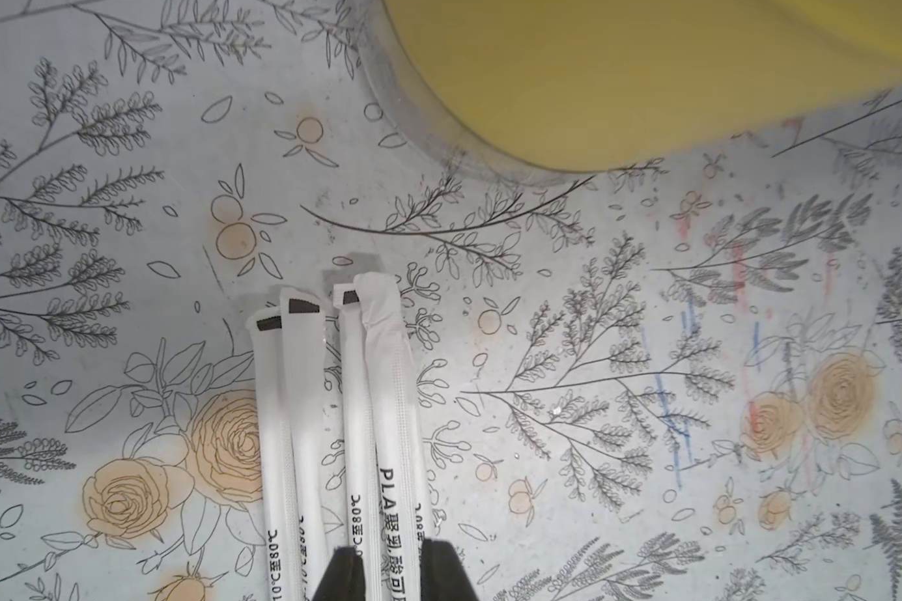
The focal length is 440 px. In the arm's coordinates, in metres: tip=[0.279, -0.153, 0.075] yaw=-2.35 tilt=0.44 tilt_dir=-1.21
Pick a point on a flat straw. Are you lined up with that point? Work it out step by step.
Flat straw: pixel (389, 448)
Where the gripper would land: (353, 451)
Error right in the image ≈ 0.013 m
Error up in the image ≈ 0.000 m
Image right, in the arm's axes = (cos(yaw), sin(yaw)) = (cos(-2.35), sin(-2.35)) = (-0.703, -0.711)
Image up, in the arm's axes = (-sin(yaw), cos(yaw)) = (0.711, -0.703)
Move = error right × image right + error up × image up = 0.013 × (-0.703, -0.711) + 0.000 × (0.711, -0.703) = (-0.009, -0.009) m
Target = tip + move = (0.279, -0.153) + (-0.009, -0.009) = (0.270, -0.162) m
Length of the move = √((-0.009)² + (-0.009)²) = 0.013 m
Lined up (within 0.02 m)? 0.013 < 0.02, so yes
